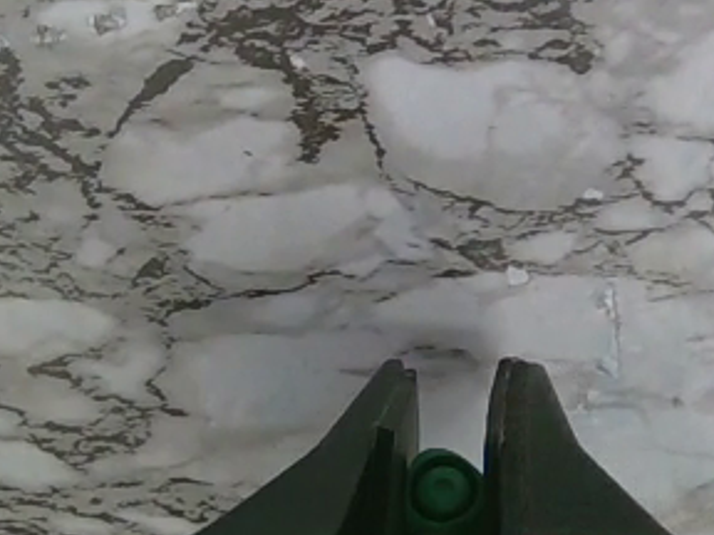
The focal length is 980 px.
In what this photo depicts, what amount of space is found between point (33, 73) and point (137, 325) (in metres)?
0.039

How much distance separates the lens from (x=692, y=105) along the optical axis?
14.6cm

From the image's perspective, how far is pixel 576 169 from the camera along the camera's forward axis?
0.148 meters

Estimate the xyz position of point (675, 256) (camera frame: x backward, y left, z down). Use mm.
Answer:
(-154, -52, -2)

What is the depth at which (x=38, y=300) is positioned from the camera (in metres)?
0.151

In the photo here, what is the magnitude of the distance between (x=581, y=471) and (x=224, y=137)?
7.4 centimetres

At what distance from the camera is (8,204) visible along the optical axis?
14.6 centimetres

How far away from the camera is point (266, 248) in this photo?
0.492 feet

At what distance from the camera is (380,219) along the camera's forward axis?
14.9cm

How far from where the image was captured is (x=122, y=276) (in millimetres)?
150

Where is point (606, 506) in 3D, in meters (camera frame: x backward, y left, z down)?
(-0.087, -0.023, 0.022)

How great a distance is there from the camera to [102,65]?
5.51 inches

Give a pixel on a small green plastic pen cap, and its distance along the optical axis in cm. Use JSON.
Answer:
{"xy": [442, 511], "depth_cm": 12.3}

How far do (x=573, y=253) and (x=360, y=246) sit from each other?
0.111 feet
